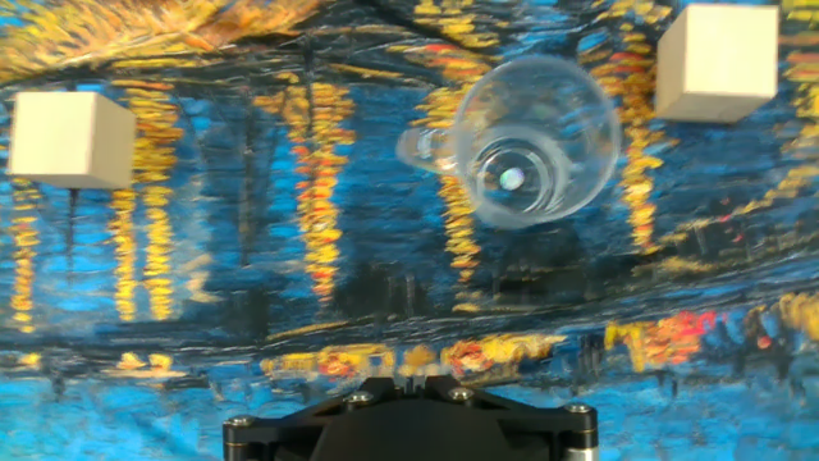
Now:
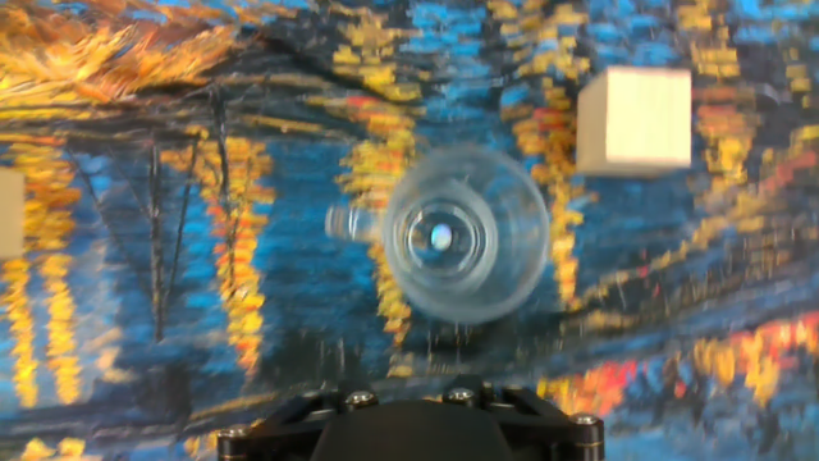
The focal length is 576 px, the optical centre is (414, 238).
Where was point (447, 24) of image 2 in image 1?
out of view
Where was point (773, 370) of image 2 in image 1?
out of view
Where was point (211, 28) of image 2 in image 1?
out of view
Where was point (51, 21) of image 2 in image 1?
out of view
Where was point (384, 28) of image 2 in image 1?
out of view
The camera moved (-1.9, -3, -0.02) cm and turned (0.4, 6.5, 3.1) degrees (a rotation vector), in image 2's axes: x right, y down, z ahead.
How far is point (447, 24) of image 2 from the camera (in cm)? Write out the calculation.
Same point in image 1: out of view, so can't triangulate
Depth by eye ≈ 44.9 cm
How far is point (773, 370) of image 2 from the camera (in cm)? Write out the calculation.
Same point in image 1: out of view, so can't triangulate
Depth by eye ≈ 45.7 cm
